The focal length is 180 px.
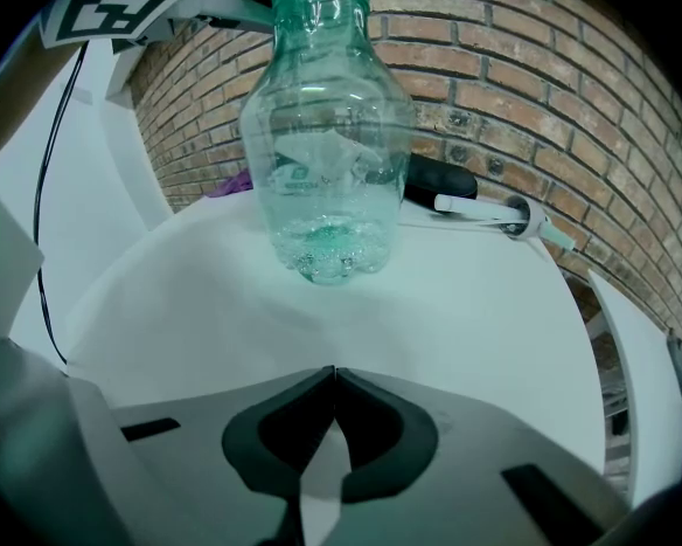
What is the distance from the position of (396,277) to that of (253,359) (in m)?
0.140

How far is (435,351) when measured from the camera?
4.42 inches

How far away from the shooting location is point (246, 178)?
1.253 feet

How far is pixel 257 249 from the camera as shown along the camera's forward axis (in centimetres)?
20.2

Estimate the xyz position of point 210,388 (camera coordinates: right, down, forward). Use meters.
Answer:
(-0.094, 0.082, 0.093)

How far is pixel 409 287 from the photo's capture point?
155mm

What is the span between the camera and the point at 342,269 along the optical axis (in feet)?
0.496

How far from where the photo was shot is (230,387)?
0.100 m

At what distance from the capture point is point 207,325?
0.130 m

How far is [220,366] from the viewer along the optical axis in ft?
0.346

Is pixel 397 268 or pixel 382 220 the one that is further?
pixel 397 268

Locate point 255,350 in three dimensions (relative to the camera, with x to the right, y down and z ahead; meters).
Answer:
(-0.064, 0.057, 0.116)

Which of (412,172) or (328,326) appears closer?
(328,326)

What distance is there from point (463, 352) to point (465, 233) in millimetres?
181

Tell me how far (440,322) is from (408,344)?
0.117 ft

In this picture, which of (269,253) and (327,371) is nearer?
(327,371)

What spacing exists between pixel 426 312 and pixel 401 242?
3.77 inches
